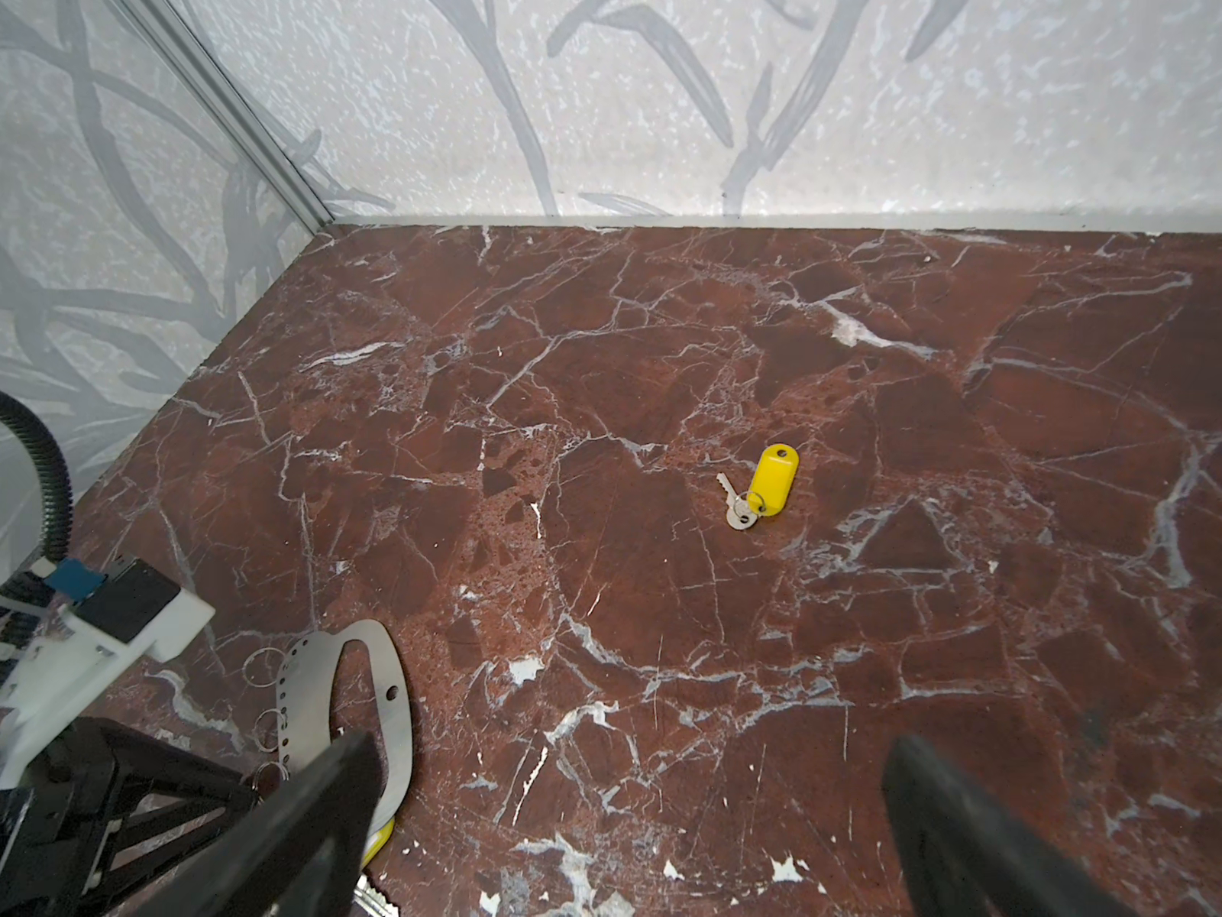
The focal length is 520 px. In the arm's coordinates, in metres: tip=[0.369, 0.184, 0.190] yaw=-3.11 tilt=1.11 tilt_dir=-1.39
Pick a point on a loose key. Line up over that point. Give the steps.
Loose key: at (774, 480)
Spot straight below the gripper: (733, 816)
Offset right in the image ≈ 0.046 m
Offset up in the image ≈ 0.158 m
Image right, in the arm's axes = (cos(yaw), sin(yaw)) = (cos(-3.11), sin(-3.11)) = (-1.000, -0.032)
Image up, in the arm's axes = (-sin(yaw), cos(yaw)) = (0.032, -1.000)
Move = offset right × image right + offset up × image up = 0.046 × (-1.000, -0.032) + 0.158 × (0.032, -1.000) = (-0.041, -0.159) m
Goal = tip + move = (0.369, 0.184) + (-0.041, -0.159) = (0.328, 0.025) m
Length of the move = √((-0.041)² + (-0.159)²) = 0.164 m
Lined up already (within 0.02 m)? 0.164 ≥ 0.02, so no
